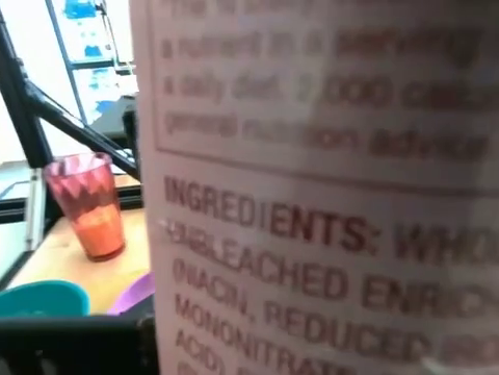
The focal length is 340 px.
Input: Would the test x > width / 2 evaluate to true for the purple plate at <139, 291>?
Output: No.
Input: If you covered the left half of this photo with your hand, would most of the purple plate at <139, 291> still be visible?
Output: No.
